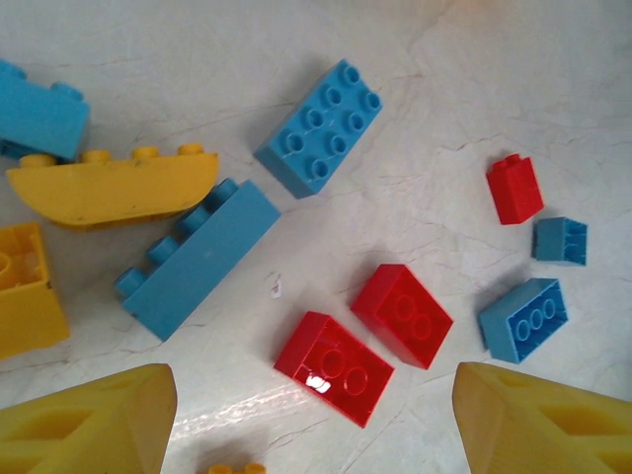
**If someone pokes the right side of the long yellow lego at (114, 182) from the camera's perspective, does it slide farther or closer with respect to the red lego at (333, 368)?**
Farther.

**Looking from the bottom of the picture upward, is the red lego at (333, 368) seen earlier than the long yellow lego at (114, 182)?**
Yes.

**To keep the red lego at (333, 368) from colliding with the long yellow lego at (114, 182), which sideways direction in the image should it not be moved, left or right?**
Left.

